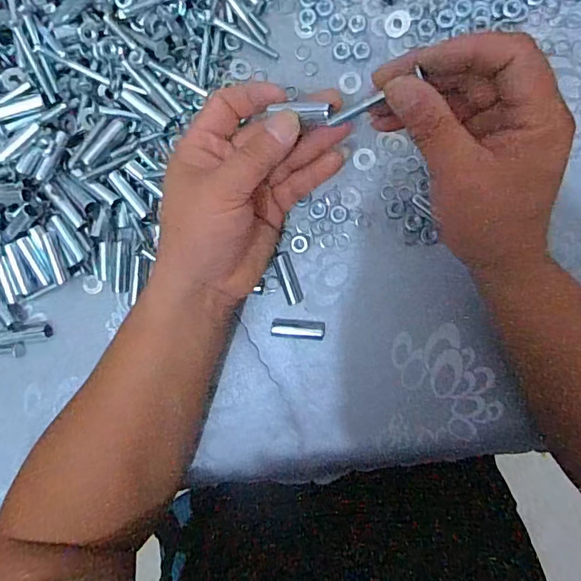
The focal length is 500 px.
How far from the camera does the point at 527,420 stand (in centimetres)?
35.7

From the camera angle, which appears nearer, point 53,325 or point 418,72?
point 418,72

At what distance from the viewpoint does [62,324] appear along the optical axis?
392 mm

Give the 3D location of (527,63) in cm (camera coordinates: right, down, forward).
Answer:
(11.1, -10.6, 23.2)

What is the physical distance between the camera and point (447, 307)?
1.200 ft

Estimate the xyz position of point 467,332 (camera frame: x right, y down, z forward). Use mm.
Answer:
(130, 31, 364)

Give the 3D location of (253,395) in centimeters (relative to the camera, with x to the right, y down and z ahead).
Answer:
(-2.9, 8.0, 38.0)

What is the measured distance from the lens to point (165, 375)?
0.310 meters

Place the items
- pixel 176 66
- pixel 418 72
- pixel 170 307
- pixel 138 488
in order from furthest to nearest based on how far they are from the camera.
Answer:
pixel 176 66, pixel 138 488, pixel 170 307, pixel 418 72

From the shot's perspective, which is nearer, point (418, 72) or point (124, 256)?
point (418, 72)

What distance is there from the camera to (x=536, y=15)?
356mm

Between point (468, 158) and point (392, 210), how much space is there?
117 millimetres

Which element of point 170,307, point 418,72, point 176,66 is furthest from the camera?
point 176,66

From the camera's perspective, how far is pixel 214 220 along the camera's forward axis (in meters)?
0.279

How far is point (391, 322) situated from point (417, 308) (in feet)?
0.072

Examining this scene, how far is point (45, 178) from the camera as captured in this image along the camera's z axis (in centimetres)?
35.9

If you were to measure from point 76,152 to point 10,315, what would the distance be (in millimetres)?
136

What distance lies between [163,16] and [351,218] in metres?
0.195

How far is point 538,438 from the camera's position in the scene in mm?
355

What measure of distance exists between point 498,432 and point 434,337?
0.274 ft

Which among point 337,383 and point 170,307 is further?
point 337,383

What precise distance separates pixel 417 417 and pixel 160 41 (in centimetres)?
33.3

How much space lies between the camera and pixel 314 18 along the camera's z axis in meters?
0.367
